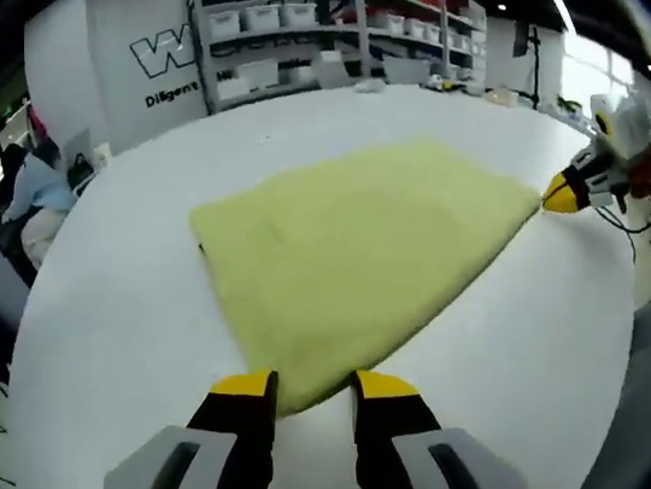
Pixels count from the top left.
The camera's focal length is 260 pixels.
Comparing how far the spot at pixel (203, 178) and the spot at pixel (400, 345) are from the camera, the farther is the spot at pixel (203, 178).
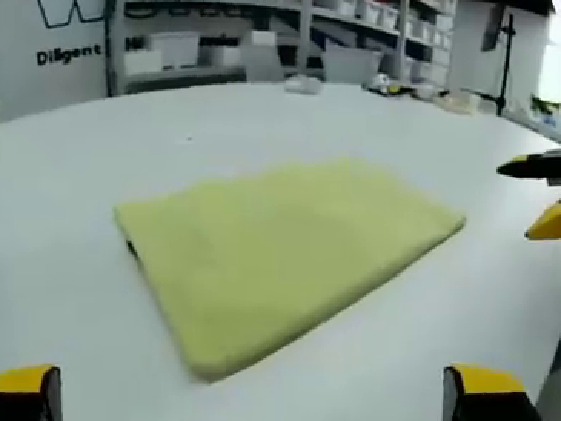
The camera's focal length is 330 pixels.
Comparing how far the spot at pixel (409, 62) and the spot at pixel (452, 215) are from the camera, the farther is the spot at pixel (409, 62).
